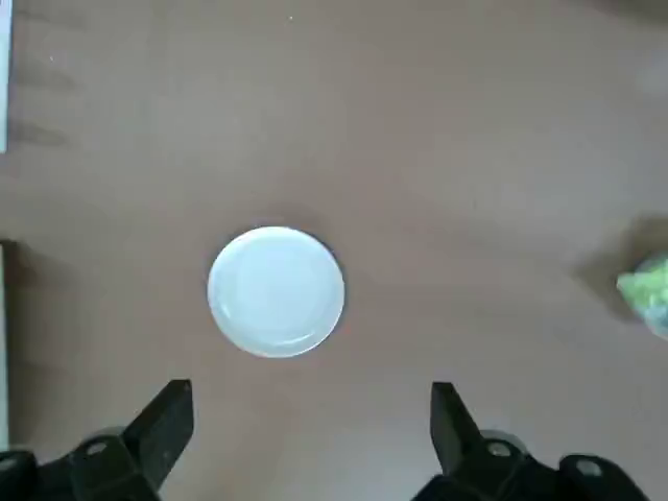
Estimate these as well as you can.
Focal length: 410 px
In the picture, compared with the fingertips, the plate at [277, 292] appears higher.
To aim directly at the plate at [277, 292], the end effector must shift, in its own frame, down.
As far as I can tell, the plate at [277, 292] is 56.4 centimetres from the camera.
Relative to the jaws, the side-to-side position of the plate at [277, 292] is 8.0 centimetres to the left.
